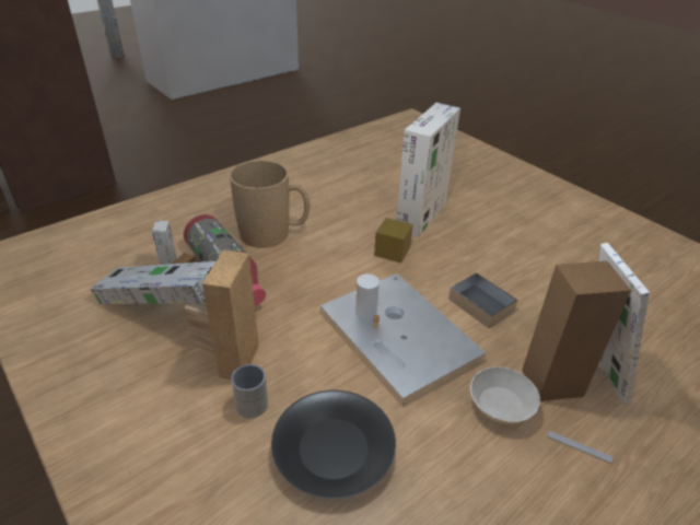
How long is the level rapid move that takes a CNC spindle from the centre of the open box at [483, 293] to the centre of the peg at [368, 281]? 18.6 centimetres.
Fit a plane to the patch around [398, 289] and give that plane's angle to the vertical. 90°.
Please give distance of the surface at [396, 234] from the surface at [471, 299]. 16.3 centimetres.
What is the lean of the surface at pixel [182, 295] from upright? 0°.
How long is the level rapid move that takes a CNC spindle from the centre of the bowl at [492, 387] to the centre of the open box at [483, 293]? 19.3 centimetres.
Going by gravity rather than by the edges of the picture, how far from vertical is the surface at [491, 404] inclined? 90°.
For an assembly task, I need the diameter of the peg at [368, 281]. 3.2 centimetres.
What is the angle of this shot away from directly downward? 52°.
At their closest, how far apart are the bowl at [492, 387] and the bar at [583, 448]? 2.9 centimetres.
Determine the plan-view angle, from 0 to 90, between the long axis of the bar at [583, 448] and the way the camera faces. 63°.
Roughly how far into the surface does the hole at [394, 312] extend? 1.4 centimetres.
